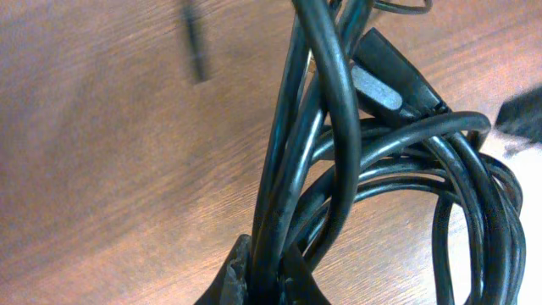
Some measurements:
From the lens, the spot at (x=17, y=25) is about 30.2 cm away.
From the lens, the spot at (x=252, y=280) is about 7.2 cm away.
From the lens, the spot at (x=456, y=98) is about 27.2 cm away.
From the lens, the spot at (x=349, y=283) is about 25.0 cm away.
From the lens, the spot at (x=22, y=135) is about 28.2 cm away.
